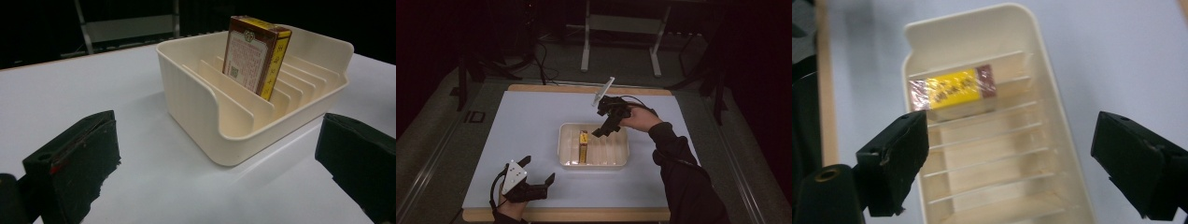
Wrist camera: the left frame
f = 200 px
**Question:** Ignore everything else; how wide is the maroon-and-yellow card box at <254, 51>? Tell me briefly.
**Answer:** 64 millimeters wide.

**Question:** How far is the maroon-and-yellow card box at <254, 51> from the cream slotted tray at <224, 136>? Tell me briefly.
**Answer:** Looks like 97 millimeters.

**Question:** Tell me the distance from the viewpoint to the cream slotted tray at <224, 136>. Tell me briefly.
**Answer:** About 175 millimeters.

